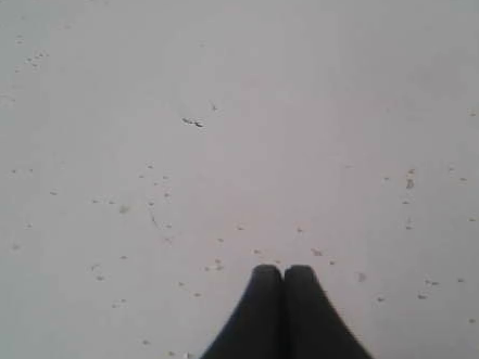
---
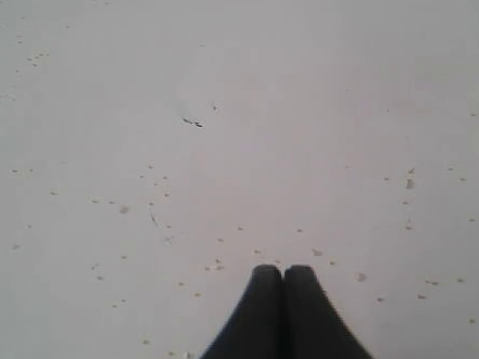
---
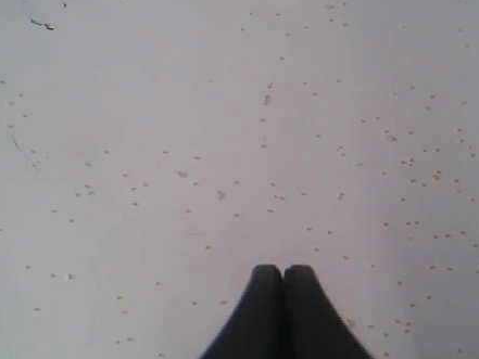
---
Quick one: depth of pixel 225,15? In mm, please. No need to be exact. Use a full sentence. In camera coordinates, pixel 225,15 has a depth of 305 mm.
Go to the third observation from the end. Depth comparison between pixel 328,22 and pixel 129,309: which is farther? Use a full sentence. Seen from the camera, of pixel 328,22 and pixel 129,309 the further one is pixel 328,22.
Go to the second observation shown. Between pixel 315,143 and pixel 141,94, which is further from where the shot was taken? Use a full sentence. Of pixel 141,94 and pixel 315,143, the one farther from the camera is pixel 141,94.
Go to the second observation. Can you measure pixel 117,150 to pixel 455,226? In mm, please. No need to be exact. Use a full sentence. The distance of pixel 117,150 from pixel 455,226 is about 188 mm.
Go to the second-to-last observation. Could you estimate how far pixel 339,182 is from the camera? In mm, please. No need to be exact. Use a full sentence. Looking through the camera, pixel 339,182 is about 277 mm away.
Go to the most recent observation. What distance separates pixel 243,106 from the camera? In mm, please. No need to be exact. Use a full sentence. Relative to the camera, pixel 243,106 sits at a depth of 292 mm.
